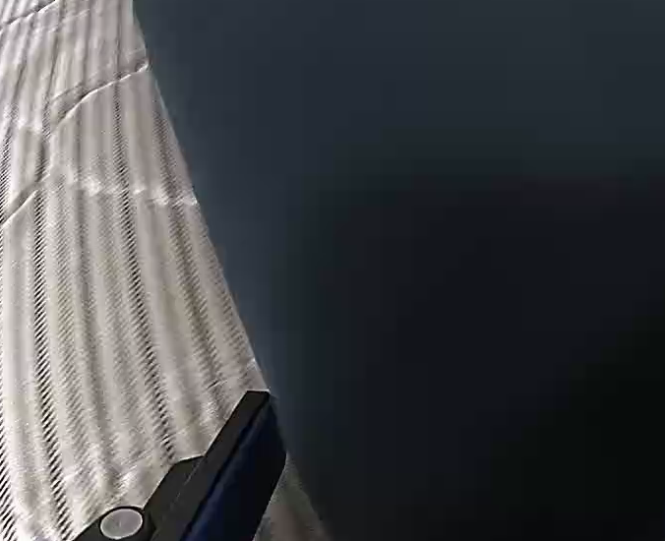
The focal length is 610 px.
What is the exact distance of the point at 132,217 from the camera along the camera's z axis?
194 millimetres

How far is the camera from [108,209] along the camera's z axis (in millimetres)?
196

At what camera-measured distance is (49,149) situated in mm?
213

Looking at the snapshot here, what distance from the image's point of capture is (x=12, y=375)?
15.8cm

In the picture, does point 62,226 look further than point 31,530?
Yes

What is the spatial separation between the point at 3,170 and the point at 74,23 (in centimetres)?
10.4

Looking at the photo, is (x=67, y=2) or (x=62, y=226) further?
(x=67, y=2)

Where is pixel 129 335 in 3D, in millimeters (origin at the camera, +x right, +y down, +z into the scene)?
(-59, 19, 169)

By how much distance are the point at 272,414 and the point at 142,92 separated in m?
0.171

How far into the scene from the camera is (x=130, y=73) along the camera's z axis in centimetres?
24.2

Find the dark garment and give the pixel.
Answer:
[525, 151]

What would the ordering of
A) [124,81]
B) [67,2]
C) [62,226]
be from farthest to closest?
[67,2]
[124,81]
[62,226]

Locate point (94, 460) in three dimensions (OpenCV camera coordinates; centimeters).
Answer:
(-6.4, 4.9, 14.6)

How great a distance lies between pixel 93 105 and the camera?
0.229m

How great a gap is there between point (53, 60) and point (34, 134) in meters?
0.052

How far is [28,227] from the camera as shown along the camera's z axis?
0.623 feet

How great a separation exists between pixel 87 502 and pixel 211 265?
8.0cm

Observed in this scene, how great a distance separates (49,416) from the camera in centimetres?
15.2
